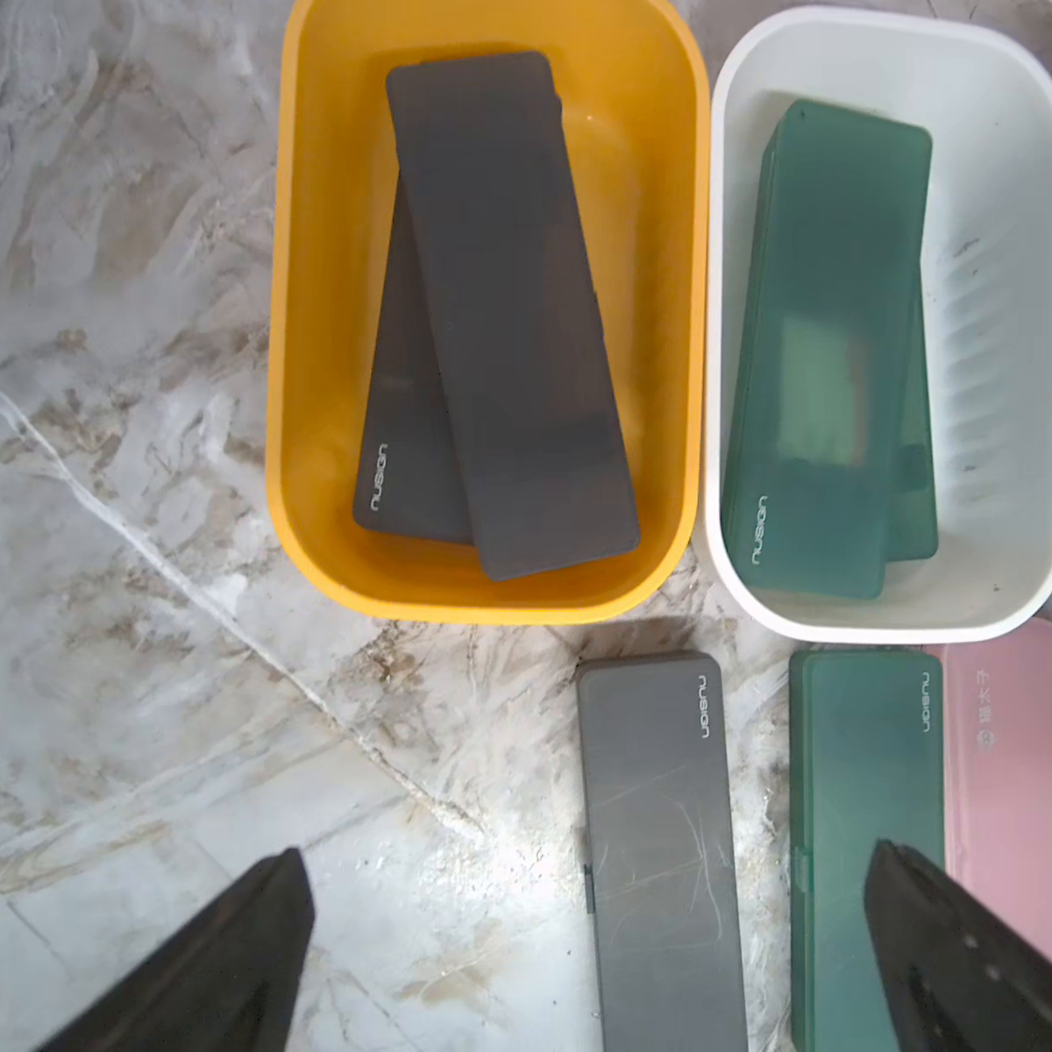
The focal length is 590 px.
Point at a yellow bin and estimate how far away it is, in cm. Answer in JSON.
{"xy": [624, 56], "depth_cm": 25.4}
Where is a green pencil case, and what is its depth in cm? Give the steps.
Pixel: (835, 334)
Endpoints: (824, 594), (850, 111)
Apparent size = √((850 − 824)² + (594 − 111)²) = 484 px
Physical size ≈ 19.4 cm
Depth = focal length × physical size ÷ apparent size = 590 × 19.4 ÷ 484 = 23.6 cm
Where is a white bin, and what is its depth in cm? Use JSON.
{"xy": [951, 78], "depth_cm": 25.7}
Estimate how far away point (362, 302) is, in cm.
27.3
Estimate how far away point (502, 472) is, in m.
0.233
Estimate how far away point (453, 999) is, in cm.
28.3
